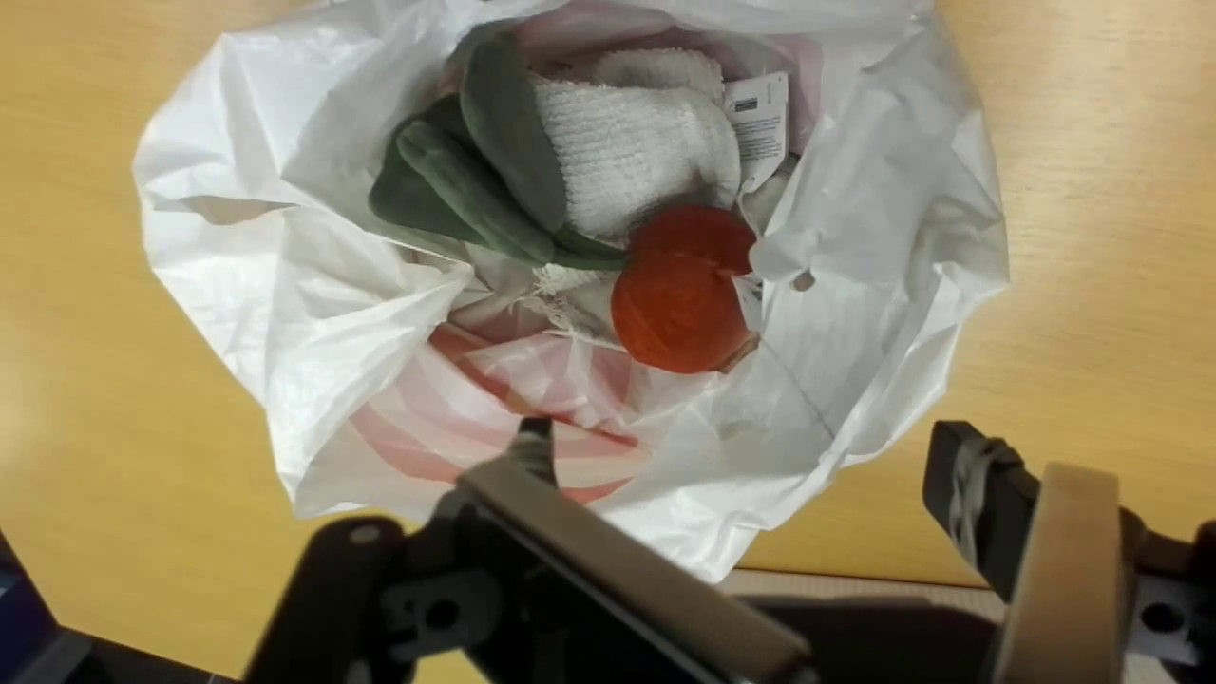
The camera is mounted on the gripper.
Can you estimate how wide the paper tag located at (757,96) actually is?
0.9 inches
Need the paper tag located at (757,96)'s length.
1.8 inches
